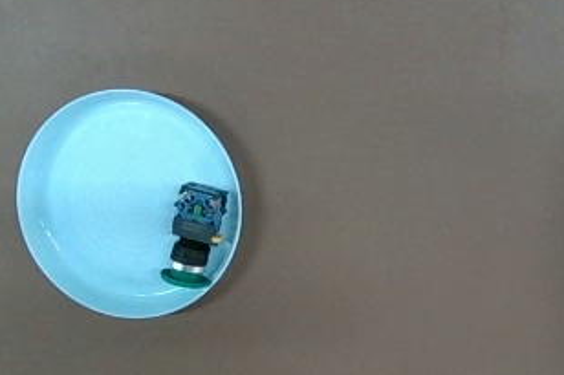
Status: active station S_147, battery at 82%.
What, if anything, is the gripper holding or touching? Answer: No gripper is visible in the photo, and nothing is seen being held.
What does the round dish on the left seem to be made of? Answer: Smooth plastic or ceramic
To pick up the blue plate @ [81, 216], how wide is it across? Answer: I'd say 18.4 cm.
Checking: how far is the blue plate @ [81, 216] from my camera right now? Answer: 58.5 cm.
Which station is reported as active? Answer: The active station is S_147.
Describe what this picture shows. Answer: A pale blue round plate sits on a plain brown surface, holding a push-button switch with a dark body and a green cap near its right edge.
